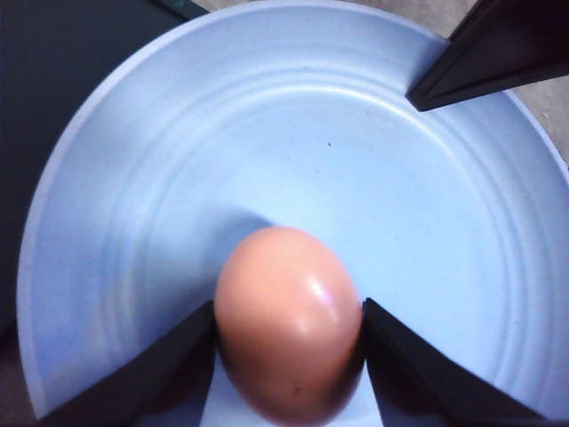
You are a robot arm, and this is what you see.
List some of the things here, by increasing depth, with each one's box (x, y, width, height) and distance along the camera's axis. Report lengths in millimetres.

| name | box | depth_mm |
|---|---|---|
| black plastic part | [407, 0, 162, 110] | 138 |
| light blue plate | [18, 0, 551, 417] | 164 |

